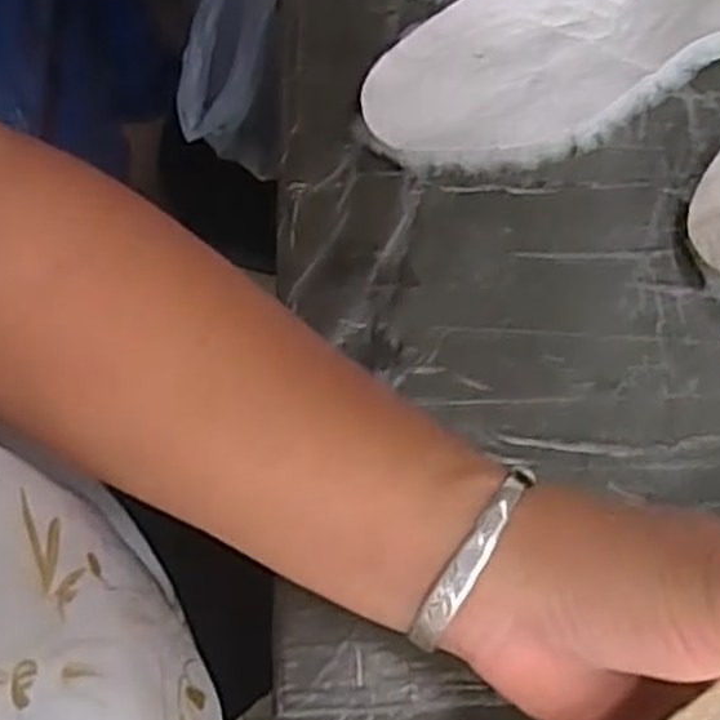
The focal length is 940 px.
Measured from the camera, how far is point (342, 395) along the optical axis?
0.285m

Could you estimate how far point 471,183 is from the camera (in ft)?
1.508

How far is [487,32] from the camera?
1.544 ft

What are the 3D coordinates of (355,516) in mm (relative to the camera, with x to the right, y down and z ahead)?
(-1, 43, 272)

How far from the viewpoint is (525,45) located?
18.56 inches

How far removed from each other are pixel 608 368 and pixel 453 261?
0.088 m

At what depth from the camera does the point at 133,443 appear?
28.5 cm

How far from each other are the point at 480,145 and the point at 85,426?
0.250 metres

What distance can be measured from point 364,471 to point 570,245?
0.226 m

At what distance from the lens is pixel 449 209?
0.459m

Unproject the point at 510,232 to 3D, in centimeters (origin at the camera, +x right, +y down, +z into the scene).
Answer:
(7.4, -6.3, 45.6)

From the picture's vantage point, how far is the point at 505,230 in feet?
1.495

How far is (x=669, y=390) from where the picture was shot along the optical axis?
1.409 ft

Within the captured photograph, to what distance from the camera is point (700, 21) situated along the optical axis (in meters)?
0.477

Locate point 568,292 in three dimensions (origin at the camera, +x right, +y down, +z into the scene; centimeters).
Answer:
(9.9, -3.3, 44.1)
